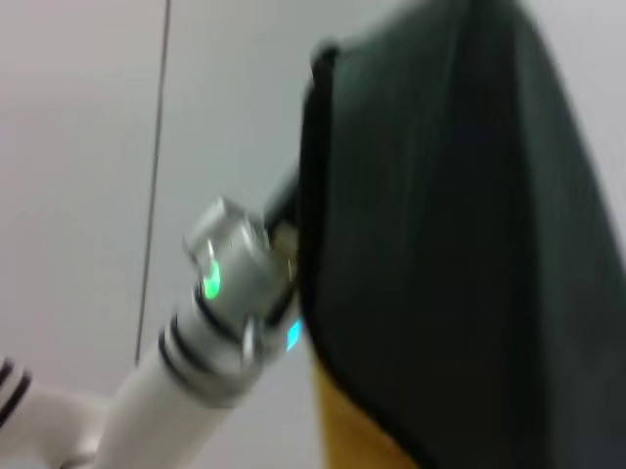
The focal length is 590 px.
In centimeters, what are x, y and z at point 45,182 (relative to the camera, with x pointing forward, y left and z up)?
(74.8, 34.3, 6.7)

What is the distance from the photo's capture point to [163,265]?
764 mm

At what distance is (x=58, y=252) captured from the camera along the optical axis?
73.4 cm

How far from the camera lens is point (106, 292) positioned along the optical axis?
739 mm

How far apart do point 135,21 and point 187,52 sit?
0.257 feet

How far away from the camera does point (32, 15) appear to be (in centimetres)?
77.8

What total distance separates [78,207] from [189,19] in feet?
0.974

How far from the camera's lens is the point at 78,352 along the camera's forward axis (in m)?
0.715

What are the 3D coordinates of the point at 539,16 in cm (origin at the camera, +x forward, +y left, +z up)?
(70.1, -25.7, 25.8)

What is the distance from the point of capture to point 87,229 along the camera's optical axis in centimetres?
75.0

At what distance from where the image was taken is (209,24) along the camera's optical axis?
0.819 metres

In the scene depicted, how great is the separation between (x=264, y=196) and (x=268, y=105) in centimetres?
12.9

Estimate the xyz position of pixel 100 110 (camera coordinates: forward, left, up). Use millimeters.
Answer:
(783, 287, 164)

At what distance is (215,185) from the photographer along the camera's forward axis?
2.629ft

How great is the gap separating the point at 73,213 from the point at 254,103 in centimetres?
27.9

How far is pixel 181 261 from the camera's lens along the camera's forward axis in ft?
2.530

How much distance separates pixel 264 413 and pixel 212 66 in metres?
0.468

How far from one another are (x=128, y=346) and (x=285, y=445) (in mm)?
229
